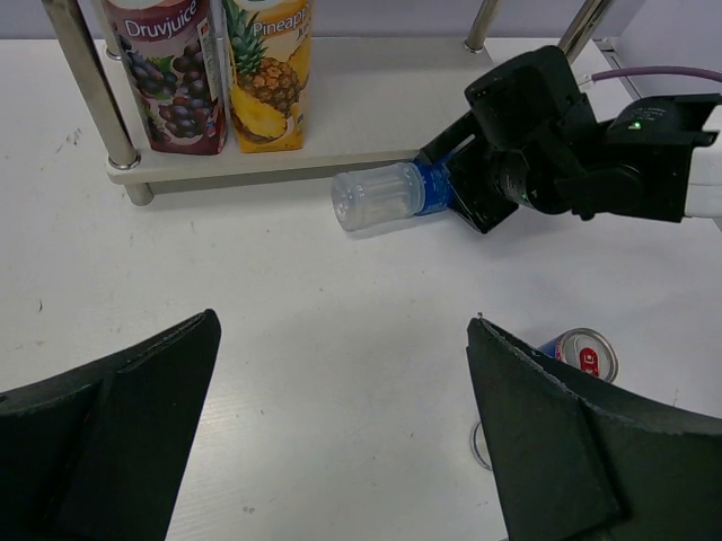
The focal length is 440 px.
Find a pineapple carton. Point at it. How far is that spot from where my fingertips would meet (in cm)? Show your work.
Where the fingertips would meet: at (341, 325), depth ≈ 14.9 cm
Pineapple carton: at (269, 30), depth ≈ 34.6 cm
Forward = object depth − fingertip depth = 34.6 − 14.9 = 19.7 cm
Right of the fingertips ≈ -6.5 cm
Down from the fingertips ≈ -20.9 cm
Total distance = √(forward² + right² + down²) = √(19.7² + (-6.5)² + (-20.9)²) = 29.4 cm
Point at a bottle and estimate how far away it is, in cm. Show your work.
Position in the image: (369, 197)
Edges: (385, 166), (397, 219)
Apparent size = √((397 − 385)² + (219 − 166)²) = 54 px
Physical size ≈ 6.3 cm
Depth = focal length × physical size / apparent size = 440 × 6.3 / 54 = 51.3 cm
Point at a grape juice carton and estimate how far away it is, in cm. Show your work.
Position in the image: (166, 40)
Edges: (130, 81), (219, 68)
Apparent size = √((219 − 130)² + (81 − 68)²) = 90 px
Physical size ≈ 7.4 cm
Depth = focal length × physical size / apparent size = 440 × 7.4 / 90 = 36.2 cm
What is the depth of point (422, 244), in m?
0.537
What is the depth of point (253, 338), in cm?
45.0
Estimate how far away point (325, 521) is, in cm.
38.9
